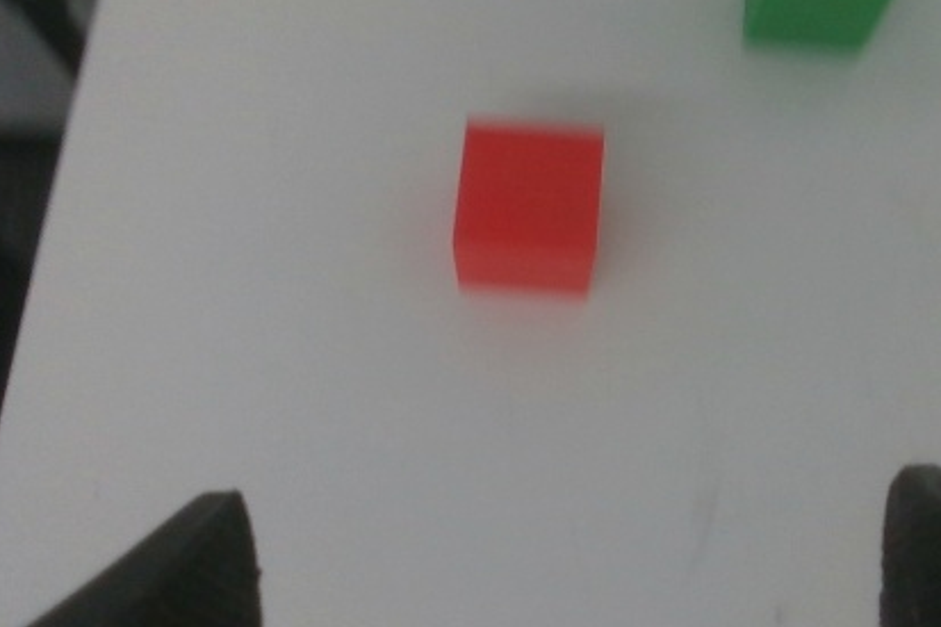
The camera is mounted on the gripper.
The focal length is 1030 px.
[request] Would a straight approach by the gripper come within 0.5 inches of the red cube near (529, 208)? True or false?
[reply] false
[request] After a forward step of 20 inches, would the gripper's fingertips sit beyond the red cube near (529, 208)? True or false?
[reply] true
